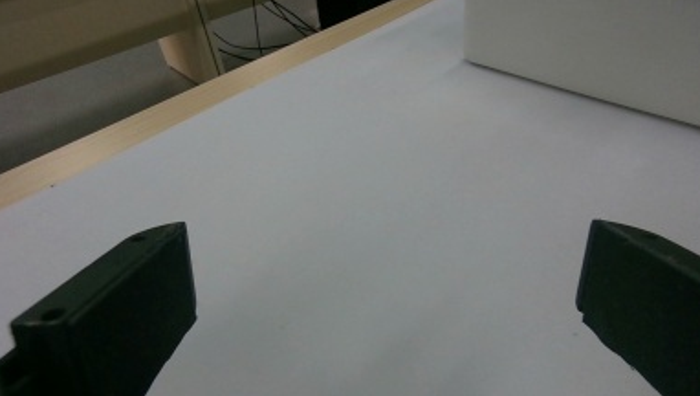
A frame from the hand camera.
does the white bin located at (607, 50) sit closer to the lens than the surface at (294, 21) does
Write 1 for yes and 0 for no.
1
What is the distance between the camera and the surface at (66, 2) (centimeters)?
About 129.1 centimeters
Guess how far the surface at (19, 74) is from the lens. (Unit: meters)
About 1.288 meters
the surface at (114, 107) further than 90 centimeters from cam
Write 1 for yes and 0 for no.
1
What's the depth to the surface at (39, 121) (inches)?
About 69.9 inches
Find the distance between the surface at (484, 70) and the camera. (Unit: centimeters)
About 41.0 centimeters
